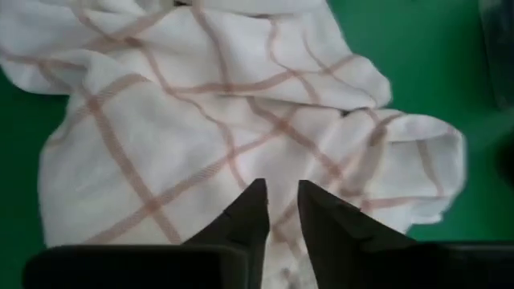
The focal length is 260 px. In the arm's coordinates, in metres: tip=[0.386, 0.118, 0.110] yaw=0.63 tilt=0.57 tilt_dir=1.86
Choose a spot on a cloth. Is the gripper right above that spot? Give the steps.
Cloth: pixel (188, 84)
Going straight down, the gripper lands at: (242, 190)
Error right in the image ≈ -0.045 m
Error up in the image ≈ 0.074 m
Image right, in the arm's axes = (cos(yaw), sin(yaw)) = (cos(0.63), sin(0.63)) = (0.808, 0.589)
Image up, in the arm's axes = (-sin(yaw), cos(yaw)) = (-0.589, 0.808)
Move = error right · image right + error up · image up = -0.045 · (0.808, 0.589) + 0.074 · (-0.589, 0.808) = (-0.080, 0.033) m
New position = tip + move = (0.386, 0.118) + (-0.080, 0.033) = (0.306, 0.151) m
Length of the move = √((-0.080)² + 0.033²) = 0.087 m
Lined up (within 0.02 m)? 0.087 ≥ 0.02, so no
